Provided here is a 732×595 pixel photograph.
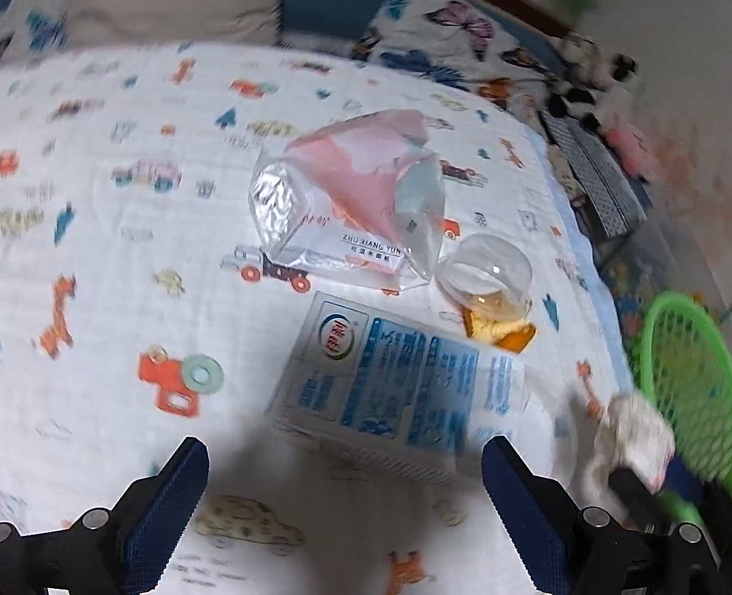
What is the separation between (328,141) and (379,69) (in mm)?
285

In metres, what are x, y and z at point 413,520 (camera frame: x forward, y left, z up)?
(0.172, -0.027, -0.115)

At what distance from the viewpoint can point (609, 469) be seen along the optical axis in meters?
0.150

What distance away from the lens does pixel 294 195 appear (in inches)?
8.55

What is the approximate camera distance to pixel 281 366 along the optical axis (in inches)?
7.58

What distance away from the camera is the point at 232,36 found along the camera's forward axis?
747mm

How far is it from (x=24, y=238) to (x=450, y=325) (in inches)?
11.68

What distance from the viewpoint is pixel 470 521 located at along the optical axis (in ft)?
0.591

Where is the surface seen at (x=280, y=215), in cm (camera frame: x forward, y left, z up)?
(21.6, 5.0, 4.9)

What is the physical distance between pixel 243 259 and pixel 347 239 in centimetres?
6.3

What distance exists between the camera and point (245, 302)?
20.4 centimetres

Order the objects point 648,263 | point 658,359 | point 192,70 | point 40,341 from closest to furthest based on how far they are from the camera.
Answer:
point 40,341 < point 192,70 < point 658,359 < point 648,263

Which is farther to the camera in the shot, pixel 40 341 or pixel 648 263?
pixel 648 263

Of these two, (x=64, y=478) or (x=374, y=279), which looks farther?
(x=374, y=279)

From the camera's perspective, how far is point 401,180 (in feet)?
0.774

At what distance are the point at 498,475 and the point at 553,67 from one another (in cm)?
140.8

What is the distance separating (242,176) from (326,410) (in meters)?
0.184

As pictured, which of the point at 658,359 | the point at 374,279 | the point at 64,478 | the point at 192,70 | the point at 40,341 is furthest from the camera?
the point at 658,359

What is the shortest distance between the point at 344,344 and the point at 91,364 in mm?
133

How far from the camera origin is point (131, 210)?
0.689 feet

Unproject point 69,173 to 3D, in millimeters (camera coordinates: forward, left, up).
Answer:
(209, 217, 101)

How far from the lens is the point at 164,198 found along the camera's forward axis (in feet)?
0.729

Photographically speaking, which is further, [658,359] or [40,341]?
[658,359]
